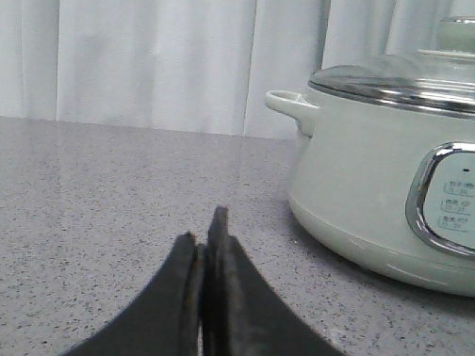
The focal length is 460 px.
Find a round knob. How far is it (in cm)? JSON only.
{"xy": [473, 35], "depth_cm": 35.8}
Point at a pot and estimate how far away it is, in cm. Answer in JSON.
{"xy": [401, 181], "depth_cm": 30.6}
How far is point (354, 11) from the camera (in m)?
0.73
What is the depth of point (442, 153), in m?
0.29
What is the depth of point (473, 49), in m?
0.36
